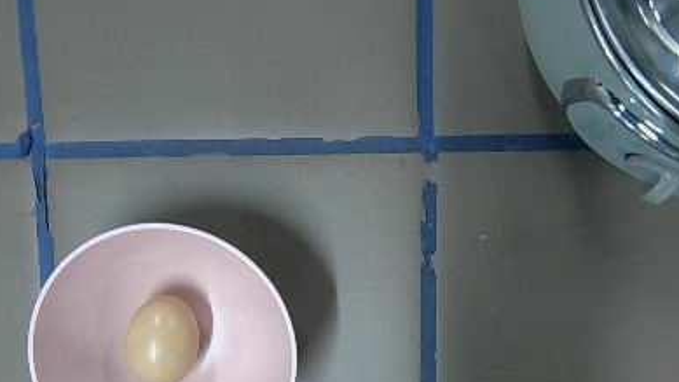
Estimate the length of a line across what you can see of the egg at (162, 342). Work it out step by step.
Real size ≈ 4.1 cm
Edges: (126, 342), (198, 342)
Size in the image = 198 - 126 = 72 px
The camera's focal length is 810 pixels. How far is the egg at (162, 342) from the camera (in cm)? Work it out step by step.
Depth = focal length * real size / size in the image = 810 * 4.1 / 72 = 46.1 cm
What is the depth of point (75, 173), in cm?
50.1
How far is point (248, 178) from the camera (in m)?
0.497
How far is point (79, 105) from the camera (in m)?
0.493
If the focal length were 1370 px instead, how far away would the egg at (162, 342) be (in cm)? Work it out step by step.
Depth = focal length * real size / size in the image = 1370 * 4.1 / 72 = 78.0 cm
